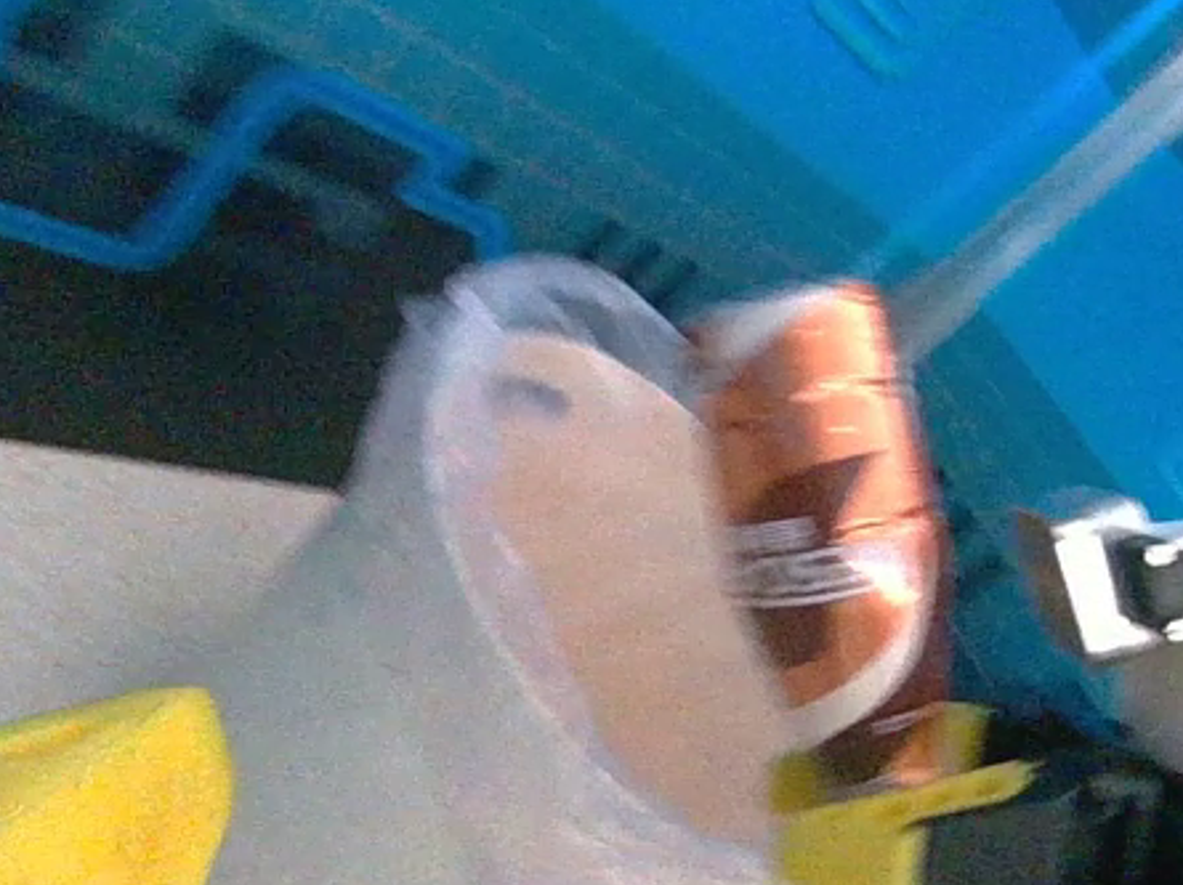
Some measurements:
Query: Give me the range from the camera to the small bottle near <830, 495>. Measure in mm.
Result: 247
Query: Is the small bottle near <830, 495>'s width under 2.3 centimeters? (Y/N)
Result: N
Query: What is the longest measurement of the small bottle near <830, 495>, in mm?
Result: 125
